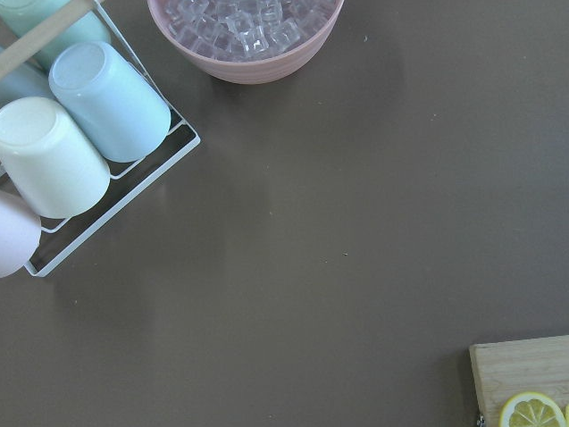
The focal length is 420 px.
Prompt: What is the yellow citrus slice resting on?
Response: The citrus slice is resting on a light wooden board in the bottom right corner.

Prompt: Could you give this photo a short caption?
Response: Pastel cups on a rack, a pink bowl of clear cubes and a lemon slice on a board, all on a dark tabletop.

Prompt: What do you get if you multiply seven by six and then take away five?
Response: You get 37, since seven times six is 42 and 42 minus five is 37.

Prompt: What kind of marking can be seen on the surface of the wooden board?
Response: The board has a light wood grain running across it.

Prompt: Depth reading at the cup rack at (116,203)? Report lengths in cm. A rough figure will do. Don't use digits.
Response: forty-five centimetres

